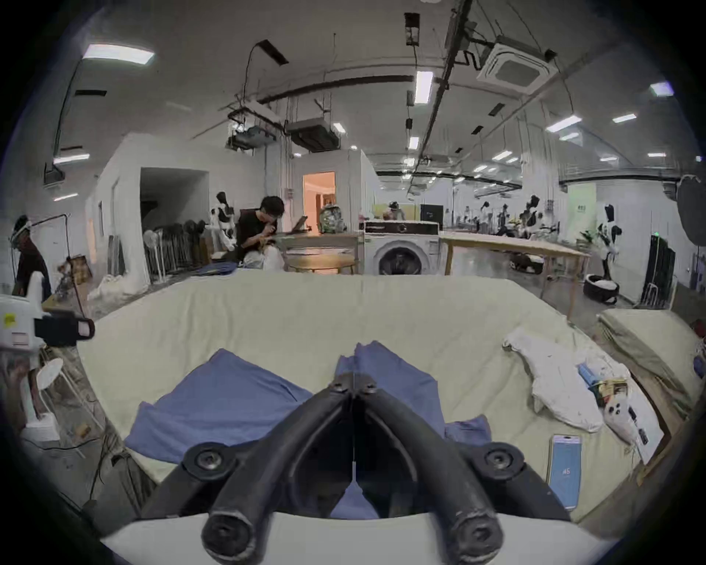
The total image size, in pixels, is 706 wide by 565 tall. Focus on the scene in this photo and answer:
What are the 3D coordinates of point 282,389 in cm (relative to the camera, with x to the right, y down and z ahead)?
(-14.6, 22.1, 38.2)

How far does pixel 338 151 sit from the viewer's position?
5.900 m

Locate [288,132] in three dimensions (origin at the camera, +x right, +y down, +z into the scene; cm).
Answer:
(-176.0, -412.7, 460.2)

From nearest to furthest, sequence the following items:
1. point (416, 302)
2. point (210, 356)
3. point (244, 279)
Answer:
point (210, 356) < point (416, 302) < point (244, 279)

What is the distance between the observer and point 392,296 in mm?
839

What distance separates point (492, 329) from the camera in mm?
544

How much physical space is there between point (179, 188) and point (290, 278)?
6.177 metres

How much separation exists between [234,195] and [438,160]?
7524 mm

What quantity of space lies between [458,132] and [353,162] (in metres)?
4.733

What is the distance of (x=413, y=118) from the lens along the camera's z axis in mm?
6262

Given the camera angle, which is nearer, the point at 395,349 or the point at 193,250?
the point at 395,349

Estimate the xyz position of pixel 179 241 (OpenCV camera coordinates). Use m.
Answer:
(-4.243, -0.999, 3.892)

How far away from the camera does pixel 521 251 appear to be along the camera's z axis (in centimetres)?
138.0

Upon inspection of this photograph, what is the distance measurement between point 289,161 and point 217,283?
21.597ft

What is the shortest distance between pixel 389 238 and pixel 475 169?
8.039 m

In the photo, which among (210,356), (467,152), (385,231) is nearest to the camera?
(210,356)

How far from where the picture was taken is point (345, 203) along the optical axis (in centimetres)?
644.0

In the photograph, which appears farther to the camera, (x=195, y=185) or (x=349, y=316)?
(x=195, y=185)

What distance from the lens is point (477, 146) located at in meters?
6.266

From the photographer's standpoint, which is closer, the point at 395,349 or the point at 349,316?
the point at 395,349

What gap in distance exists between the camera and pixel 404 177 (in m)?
7.710

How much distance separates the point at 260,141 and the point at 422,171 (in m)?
6.103

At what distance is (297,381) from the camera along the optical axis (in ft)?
1.337
